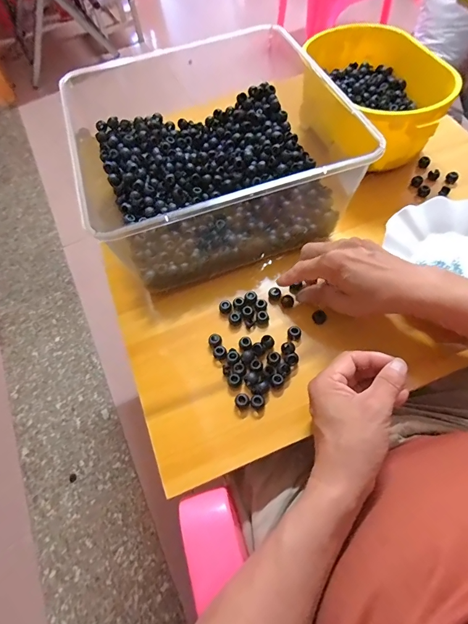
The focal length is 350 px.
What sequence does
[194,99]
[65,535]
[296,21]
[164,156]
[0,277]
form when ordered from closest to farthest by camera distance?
[164,156]
[65,535]
[0,277]
[296,21]
[194,99]

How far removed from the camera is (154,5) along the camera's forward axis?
2099mm

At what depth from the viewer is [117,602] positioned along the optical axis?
2.280 feet

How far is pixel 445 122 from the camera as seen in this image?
0.565 meters

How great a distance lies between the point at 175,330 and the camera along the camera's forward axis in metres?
0.414

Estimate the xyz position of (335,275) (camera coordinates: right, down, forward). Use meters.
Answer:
(0.103, -0.037, 0.357)

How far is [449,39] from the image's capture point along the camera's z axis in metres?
1.338

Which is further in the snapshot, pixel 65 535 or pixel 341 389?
pixel 65 535

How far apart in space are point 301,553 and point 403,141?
466 millimetres

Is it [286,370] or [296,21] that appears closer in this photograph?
[286,370]

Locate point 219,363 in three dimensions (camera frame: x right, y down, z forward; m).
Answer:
(-0.016, 0.058, 0.397)

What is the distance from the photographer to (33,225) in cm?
119.9

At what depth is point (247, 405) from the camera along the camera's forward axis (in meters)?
0.371

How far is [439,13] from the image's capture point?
131.8 centimetres

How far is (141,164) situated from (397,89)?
40.2 cm

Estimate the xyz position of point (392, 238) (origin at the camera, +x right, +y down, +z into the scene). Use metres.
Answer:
(0.198, -0.092, 0.439)

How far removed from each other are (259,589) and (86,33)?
2.297 metres

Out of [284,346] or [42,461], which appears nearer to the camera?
[284,346]

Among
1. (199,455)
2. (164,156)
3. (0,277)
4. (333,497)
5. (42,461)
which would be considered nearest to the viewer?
(333,497)

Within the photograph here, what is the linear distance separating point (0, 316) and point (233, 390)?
960mm

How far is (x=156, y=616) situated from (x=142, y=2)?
281.5cm

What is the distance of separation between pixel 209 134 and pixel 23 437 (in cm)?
82.1

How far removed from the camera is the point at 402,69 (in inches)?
20.97
